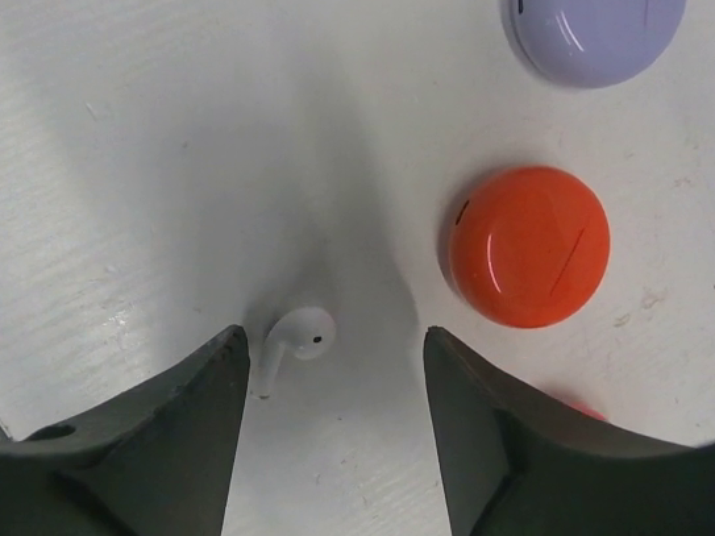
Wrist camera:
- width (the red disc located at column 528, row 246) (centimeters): 4.7
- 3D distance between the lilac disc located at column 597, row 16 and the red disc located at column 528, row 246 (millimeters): 65
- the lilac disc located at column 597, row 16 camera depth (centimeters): 13.9
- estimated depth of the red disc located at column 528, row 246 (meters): 0.145
